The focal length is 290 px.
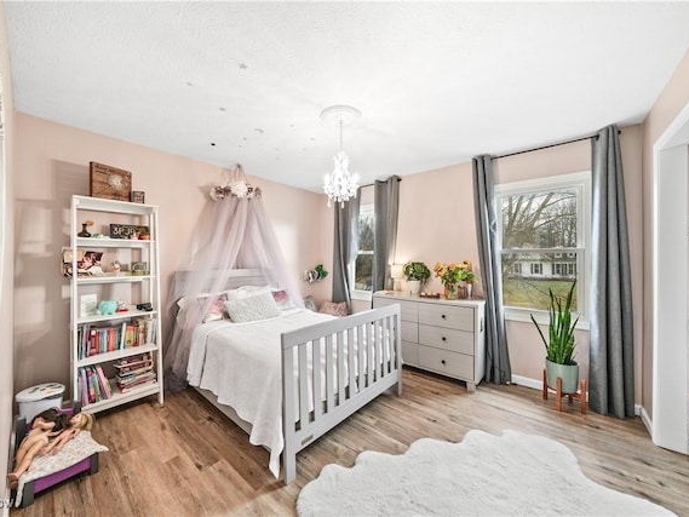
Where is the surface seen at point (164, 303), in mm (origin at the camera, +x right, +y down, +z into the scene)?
(-1921, 476, 2969)

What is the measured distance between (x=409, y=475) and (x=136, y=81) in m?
3.03

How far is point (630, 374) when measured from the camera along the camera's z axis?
2.49 metres

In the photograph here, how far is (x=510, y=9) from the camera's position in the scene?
1.34m

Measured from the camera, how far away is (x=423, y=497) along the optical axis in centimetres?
162

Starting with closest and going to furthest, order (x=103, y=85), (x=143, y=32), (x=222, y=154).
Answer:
(x=143, y=32), (x=103, y=85), (x=222, y=154)

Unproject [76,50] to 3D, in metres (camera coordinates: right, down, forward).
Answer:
(-1.47, -1.14, 1.51)

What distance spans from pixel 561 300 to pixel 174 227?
4.09 meters

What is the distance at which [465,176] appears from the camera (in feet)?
11.1

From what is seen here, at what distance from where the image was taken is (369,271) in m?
4.41

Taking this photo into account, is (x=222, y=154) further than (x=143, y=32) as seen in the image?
Yes

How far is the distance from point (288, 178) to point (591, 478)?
3971mm

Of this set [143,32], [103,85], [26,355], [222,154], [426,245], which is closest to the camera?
[143,32]

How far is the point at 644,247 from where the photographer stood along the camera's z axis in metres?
2.45

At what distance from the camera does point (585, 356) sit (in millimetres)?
2765

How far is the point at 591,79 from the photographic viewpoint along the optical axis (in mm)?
1883

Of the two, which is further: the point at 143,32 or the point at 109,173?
the point at 109,173

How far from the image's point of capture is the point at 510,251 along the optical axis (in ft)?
10.5

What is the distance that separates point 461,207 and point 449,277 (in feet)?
2.81

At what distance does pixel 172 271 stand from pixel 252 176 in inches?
62.2

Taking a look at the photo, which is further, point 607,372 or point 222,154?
point 222,154

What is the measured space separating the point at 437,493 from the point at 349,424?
0.83 metres

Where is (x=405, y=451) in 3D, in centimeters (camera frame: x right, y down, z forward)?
(42, 135, 202)
